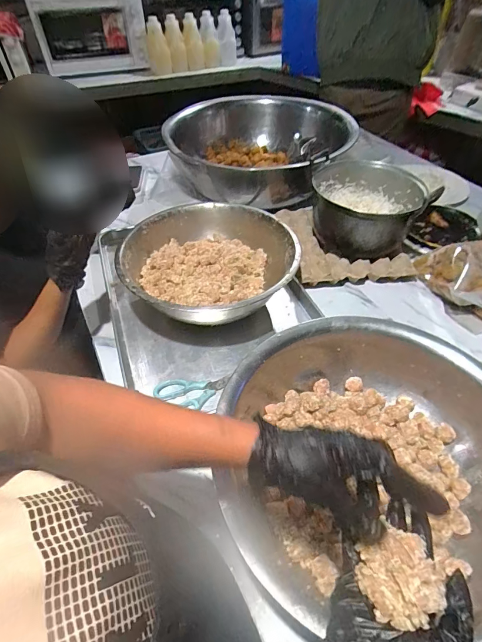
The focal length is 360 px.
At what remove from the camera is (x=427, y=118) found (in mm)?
1764

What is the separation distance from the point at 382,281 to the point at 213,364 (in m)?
0.441

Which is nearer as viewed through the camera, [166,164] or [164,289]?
[164,289]

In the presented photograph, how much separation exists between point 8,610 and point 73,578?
25mm

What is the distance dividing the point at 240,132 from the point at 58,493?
4.394 ft

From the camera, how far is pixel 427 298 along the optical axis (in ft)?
2.622

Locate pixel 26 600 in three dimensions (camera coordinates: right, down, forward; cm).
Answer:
(-8.0, 10.5, 13.5)

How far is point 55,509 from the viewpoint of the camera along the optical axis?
165 mm

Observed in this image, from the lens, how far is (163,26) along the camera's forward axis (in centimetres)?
220.6

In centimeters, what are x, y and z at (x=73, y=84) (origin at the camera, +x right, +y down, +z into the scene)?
(-102.2, -144.5, 221.4)

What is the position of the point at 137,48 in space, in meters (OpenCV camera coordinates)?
(-0.663, -1.756, 2.331)

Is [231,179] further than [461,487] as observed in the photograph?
Yes

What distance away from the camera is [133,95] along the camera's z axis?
7.164 ft

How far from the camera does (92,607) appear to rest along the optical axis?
0.491 feet

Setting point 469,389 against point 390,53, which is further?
point 390,53

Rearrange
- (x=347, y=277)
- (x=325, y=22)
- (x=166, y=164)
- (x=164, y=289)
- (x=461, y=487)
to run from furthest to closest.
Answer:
(x=325, y=22)
(x=166, y=164)
(x=347, y=277)
(x=164, y=289)
(x=461, y=487)

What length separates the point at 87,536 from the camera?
165 mm

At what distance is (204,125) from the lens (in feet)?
4.055

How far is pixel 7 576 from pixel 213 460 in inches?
7.44

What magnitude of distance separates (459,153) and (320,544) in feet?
6.971

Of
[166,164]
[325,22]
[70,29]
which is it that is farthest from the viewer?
[70,29]

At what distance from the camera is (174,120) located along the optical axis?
115.6 cm

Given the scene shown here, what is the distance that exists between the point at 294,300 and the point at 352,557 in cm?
51.9
